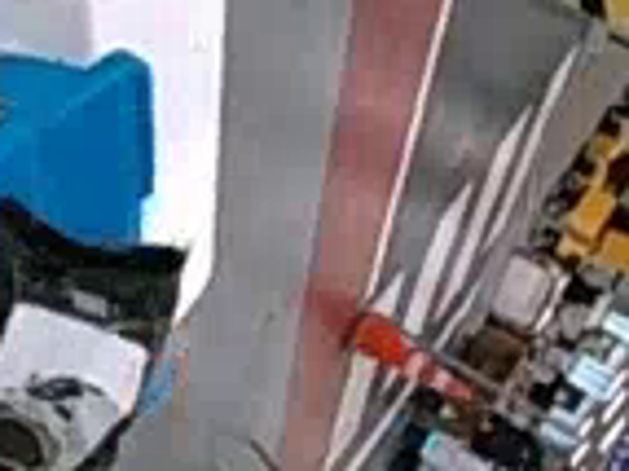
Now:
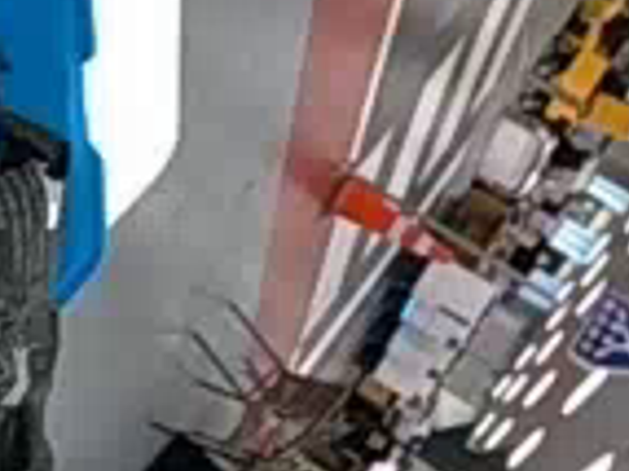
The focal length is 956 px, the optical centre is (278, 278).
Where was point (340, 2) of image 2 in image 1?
[356, 148]
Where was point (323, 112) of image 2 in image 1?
[341, 250]
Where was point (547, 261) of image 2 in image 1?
[566, 398]
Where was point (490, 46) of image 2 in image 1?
[499, 187]
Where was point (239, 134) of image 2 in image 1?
[259, 272]
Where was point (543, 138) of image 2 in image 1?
[555, 275]
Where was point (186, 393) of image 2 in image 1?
out of view
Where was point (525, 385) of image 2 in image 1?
out of view
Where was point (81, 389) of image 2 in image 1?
out of view
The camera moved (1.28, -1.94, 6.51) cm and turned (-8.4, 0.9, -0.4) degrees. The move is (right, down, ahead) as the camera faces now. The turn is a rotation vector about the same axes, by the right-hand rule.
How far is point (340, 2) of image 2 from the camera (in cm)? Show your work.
In image 1: (356, 148)
Lens distortion: small
With the camera's turn undone = (356, 148) rotated by (8.4, -0.9, 0.4) degrees = (345, 2)
Parallax in x = 345 - 340 = 5 px, too small to triangulate
Depth ≈ 355.3 cm
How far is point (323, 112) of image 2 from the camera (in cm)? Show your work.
In image 1: (341, 250)
Lens distortion: small
With the camera's turn undone = (341, 250) rotated by (8.4, -0.9, 0.4) degrees = (327, 109)
Parallax in x = 327 - 323 = 4 px, too small to triangulate
Depth ≈ 416.5 cm
